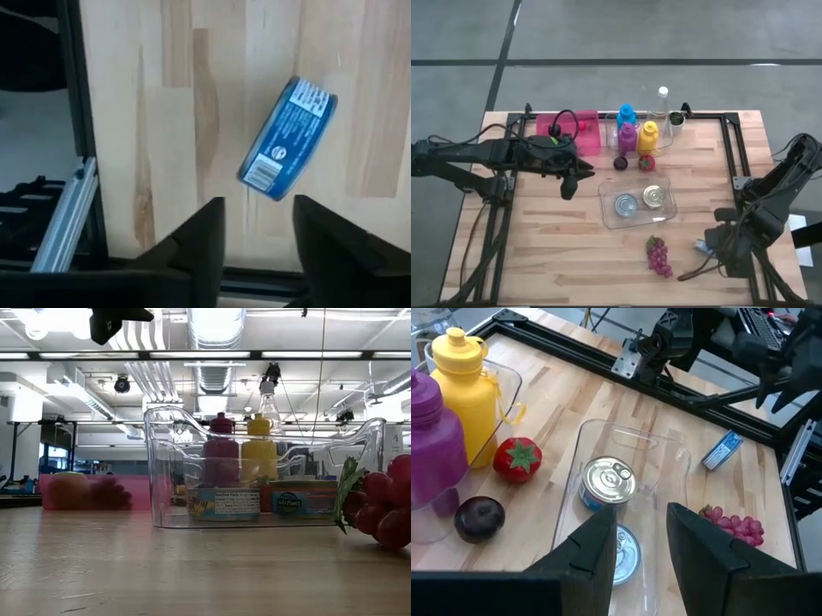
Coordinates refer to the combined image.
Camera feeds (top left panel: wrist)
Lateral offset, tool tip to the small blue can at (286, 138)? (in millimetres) 17 millimetres right
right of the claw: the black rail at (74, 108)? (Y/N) N
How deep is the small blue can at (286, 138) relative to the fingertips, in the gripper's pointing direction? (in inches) 2.7 inches
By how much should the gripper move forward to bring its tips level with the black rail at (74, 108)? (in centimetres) 17.2 centimetres
